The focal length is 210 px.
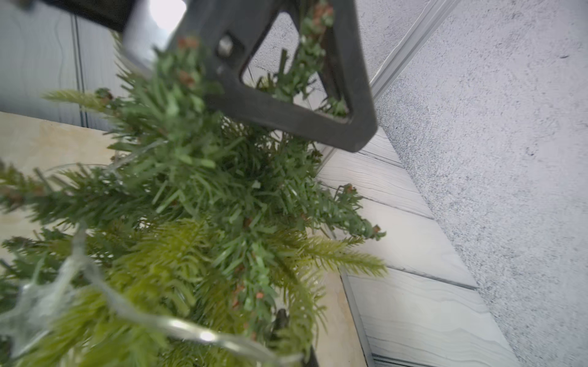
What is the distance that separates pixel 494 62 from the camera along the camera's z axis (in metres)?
0.337

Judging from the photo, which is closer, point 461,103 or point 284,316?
point 284,316

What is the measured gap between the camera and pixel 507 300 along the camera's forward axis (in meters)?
0.309

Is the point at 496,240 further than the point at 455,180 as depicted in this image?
No

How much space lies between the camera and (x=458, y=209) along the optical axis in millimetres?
377

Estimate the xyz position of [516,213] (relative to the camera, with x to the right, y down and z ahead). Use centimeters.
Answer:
(34.4, 2.4, 31.2)

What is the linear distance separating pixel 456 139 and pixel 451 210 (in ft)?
0.407

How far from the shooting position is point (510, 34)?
32.4cm

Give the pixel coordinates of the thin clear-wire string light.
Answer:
(203, 335)

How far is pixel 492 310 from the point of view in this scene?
0.321m

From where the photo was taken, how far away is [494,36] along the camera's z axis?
0.338 meters

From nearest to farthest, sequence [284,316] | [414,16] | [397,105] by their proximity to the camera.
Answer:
[284,316] < [414,16] < [397,105]

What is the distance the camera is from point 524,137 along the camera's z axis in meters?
0.313

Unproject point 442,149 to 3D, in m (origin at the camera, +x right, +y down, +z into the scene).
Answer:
(0.297, -0.084, 0.402)

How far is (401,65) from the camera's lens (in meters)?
0.444

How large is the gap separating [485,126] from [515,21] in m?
0.145

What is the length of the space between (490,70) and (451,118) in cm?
7.9

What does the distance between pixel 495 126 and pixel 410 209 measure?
19.0 cm
